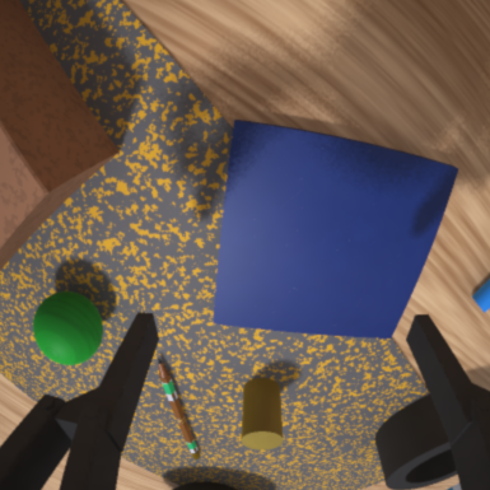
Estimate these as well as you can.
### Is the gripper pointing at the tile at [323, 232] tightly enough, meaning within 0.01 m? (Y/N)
N.

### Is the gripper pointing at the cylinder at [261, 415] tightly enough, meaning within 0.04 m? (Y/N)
N.

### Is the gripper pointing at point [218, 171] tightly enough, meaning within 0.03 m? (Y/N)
N.

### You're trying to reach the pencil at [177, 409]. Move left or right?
Left.

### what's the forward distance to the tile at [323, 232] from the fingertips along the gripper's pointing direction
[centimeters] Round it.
About 5 cm.

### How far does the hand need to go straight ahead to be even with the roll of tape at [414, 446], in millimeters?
About 16 mm.

